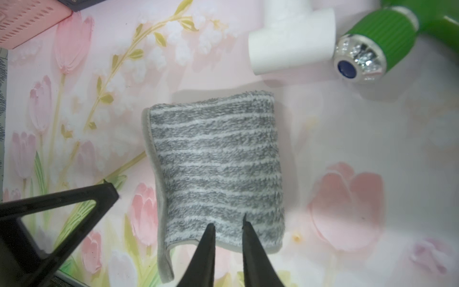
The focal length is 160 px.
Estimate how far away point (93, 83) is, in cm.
25.5
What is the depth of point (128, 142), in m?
0.224
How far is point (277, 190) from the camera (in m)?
0.128
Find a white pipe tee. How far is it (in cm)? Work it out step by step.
Location: (290, 42)
Edges: (248, 37), (335, 37)
Size in pixels = 335 - 248 = 87 px
True size: about 6.2 cm
Depth = focal length * true size / size in pixels = 160 * 6.2 / 87 = 11.4 cm
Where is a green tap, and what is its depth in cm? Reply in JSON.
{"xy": [382, 37], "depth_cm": 9.8}
